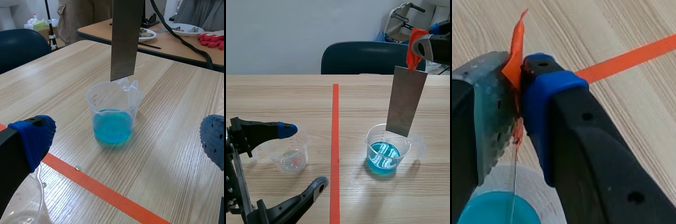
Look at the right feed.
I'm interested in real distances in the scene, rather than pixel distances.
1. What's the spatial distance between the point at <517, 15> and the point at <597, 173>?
Around 445 millimeters.
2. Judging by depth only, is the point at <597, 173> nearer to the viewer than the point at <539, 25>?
Yes.
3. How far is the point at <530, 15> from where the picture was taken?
Around 500 millimeters.
